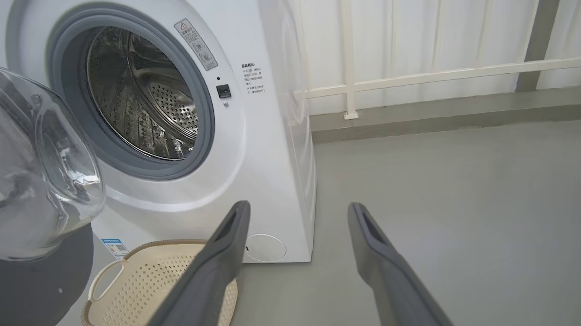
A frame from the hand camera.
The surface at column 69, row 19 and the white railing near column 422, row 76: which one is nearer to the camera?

The surface at column 69, row 19.

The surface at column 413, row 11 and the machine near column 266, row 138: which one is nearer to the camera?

The machine near column 266, row 138.

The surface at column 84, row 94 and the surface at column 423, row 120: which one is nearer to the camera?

The surface at column 84, row 94.

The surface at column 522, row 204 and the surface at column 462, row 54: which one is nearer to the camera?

The surface at column 522, row 204.

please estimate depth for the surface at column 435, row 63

1087 millimetres.

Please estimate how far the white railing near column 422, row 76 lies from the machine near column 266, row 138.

982 millimetres.

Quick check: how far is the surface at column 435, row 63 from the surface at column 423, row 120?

255 millimetres.

